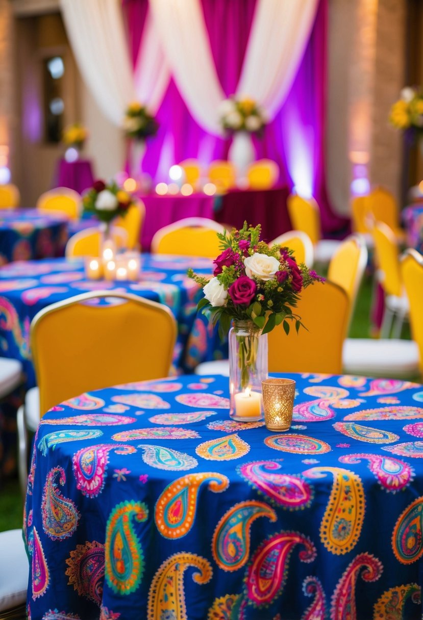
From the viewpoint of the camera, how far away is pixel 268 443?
173 centimetres

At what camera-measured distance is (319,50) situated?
30.9 feet

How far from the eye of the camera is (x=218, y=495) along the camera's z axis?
1.51m

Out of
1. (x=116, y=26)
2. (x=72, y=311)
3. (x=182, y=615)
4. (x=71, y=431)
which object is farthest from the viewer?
(x=116, y=26)

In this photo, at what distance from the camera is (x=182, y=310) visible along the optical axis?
3443mm

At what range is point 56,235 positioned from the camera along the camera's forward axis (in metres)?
6.22

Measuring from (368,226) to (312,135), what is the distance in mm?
4276

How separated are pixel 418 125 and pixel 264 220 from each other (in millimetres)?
1755

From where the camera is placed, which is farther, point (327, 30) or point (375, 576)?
point (327, 30)

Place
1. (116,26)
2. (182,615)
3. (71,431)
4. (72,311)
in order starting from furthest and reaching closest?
(116,26)
(72,311)
(71,431)
(182,615)

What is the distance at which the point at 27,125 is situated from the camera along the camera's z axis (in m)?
12.6

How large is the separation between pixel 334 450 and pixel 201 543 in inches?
13.1

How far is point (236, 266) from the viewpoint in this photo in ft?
5.98

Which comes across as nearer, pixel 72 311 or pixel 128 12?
pixel 72 311

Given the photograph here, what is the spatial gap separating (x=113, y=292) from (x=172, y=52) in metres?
7.12

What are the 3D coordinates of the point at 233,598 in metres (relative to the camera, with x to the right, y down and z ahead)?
(0.04, 0.51, 1.51)

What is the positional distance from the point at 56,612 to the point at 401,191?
8.42 m

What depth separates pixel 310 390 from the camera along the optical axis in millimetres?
2168

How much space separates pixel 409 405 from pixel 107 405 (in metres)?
0.72

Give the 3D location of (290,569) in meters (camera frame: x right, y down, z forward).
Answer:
(0.14, 0.46, 1.52)

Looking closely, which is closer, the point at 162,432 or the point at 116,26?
the point at 162,432

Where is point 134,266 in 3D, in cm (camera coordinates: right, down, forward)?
(-33, -18, 363)

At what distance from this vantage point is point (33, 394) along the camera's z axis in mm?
3021
